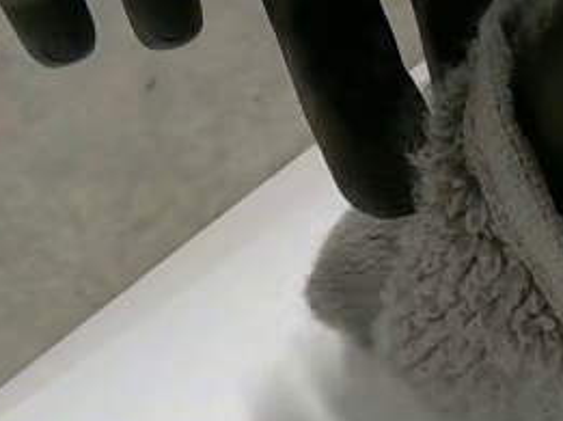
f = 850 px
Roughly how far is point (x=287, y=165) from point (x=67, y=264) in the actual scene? 17 centimeters.
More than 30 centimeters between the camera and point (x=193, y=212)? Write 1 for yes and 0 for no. 1
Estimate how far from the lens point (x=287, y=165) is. 63 centimeters.
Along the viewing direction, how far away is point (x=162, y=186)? 62 centimeters.
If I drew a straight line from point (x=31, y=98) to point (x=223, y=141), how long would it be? 13 centimeters.
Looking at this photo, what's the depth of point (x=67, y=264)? 62 centimeters.
